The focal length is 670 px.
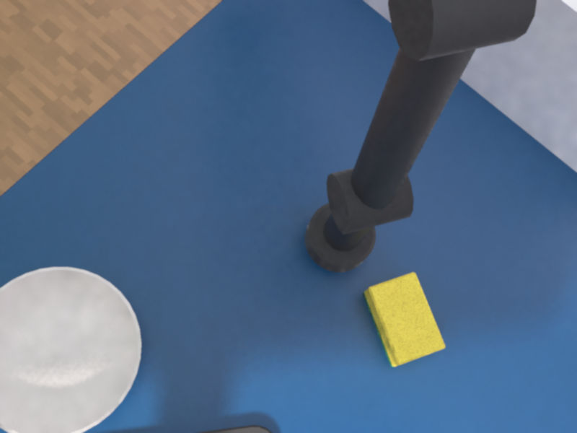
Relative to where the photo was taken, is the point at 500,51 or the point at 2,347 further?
the point at 500,51

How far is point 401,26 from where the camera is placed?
0.379m

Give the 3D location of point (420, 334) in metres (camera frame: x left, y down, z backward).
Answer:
(-0.137, 0.122, -0.691)

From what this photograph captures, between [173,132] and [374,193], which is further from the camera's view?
[173,132]

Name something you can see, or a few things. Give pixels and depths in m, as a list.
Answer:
- bowl [64,351]: 0.667 m
- sponge [403,319]: 0.694 m

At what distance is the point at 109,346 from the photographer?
67.3 cm

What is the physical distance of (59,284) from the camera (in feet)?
2.209

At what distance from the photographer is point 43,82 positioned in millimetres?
1550

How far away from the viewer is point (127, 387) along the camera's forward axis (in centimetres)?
63.8

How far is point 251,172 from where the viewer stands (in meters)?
0.755

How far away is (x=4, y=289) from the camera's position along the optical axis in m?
0.651

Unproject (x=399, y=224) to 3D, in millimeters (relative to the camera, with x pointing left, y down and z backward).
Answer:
(-126, 9, -758)

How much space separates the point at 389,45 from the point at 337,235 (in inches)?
11.59

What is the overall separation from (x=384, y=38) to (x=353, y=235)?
1.013 feet

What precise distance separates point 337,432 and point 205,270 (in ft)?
0.712

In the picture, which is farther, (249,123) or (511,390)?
(249,123)

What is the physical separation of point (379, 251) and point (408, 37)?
398 millimetres

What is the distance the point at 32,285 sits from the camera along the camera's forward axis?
2.184 ft
